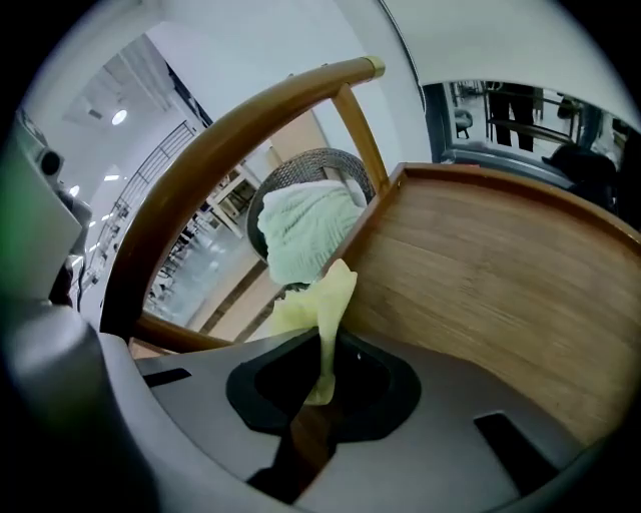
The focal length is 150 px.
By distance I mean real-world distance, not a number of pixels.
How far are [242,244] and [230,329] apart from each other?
0.832m

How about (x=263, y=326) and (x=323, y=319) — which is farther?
(x=263, y=326)

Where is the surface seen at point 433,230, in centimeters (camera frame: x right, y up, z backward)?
(8.8, 2.1, -11.3)

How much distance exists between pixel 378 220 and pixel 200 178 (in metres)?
0.145

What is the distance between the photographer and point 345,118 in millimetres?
110

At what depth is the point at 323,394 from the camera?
0.298ft

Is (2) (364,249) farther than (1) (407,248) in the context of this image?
Yes

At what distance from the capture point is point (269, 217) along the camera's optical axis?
21.24 inches

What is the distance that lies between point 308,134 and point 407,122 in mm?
474

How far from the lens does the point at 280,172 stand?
0.663m

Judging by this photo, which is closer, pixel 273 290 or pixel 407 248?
pixel 407 248

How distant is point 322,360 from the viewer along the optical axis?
9.6 cm

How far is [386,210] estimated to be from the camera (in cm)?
14.9

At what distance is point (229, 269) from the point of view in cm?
135.3

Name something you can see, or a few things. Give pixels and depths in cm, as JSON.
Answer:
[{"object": "wooden rail", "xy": [220, 141], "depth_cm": 5.8}]

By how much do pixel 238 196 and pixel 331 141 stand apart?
6.015 feet

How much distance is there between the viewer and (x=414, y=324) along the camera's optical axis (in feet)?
0.287

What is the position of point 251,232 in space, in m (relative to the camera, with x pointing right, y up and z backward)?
(-0.331, 0.102, -0.615)
